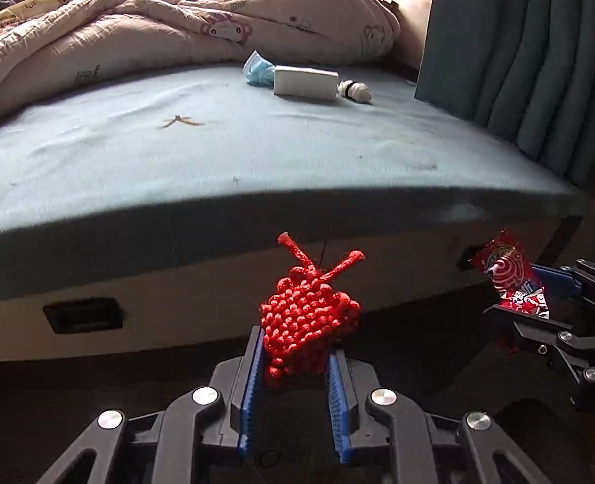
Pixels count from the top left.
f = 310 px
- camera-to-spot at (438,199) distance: 228 mm.
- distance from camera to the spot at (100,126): 260 mm.
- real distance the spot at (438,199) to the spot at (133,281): 248 mm.
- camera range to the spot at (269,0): 518 mm.
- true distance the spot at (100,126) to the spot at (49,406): 923 mm.
